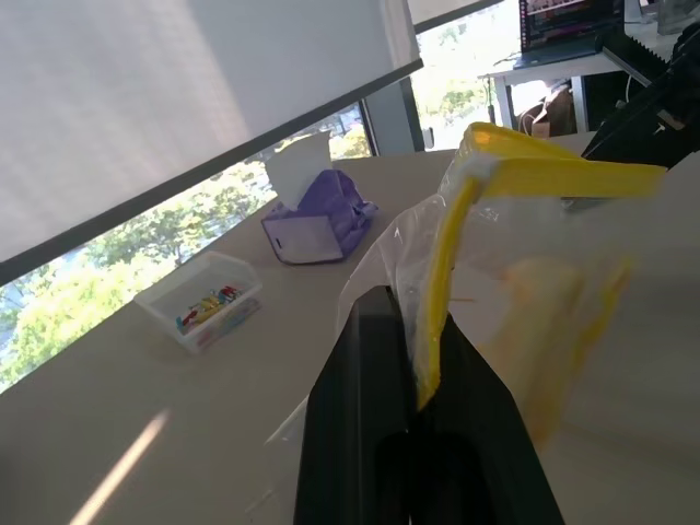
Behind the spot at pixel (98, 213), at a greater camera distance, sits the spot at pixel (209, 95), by 10.9 cm.
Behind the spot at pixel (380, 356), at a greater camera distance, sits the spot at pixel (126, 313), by 47.2 cm.
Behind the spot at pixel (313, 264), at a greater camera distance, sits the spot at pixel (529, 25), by 90.1 cm.
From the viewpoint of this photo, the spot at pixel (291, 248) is 51.5 cm away.
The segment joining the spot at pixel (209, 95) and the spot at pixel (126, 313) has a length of 47.1 cm.
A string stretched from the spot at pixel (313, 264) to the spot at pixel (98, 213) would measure 42.6 cm.
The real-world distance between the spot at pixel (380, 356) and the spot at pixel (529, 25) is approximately 167.2 cm.
